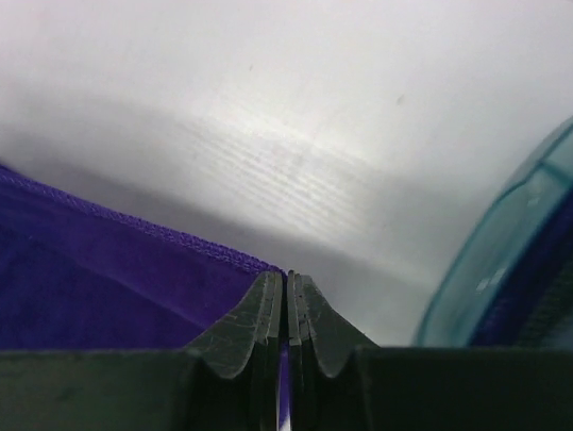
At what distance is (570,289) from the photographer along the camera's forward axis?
0.584ft

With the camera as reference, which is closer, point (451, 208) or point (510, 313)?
point (510, 313)

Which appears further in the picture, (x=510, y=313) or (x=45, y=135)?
(x=45, y=135)

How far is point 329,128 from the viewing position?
267 millimetres

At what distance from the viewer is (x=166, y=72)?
0.950ft

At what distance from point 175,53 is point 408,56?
0.155 m

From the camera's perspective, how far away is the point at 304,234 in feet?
0.886

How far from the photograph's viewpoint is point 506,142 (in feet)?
0.806

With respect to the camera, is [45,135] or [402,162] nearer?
[402,162]

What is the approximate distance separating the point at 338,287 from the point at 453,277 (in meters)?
0.091

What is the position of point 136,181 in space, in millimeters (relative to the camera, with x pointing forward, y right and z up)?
(294, -105, 24)

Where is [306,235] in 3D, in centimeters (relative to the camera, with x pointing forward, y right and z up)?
(27.0, 1.3, -1.3)

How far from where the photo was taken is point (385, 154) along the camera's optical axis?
0.853ft

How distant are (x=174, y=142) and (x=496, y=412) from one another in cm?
28.3

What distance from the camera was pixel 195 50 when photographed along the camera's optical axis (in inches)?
11.24

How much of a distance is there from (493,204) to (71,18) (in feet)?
1.014

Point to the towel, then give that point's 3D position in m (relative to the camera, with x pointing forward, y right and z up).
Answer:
[76,267], at (0.307, -0.156, -0.039)

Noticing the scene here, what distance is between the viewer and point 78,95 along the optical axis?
30.4 cm
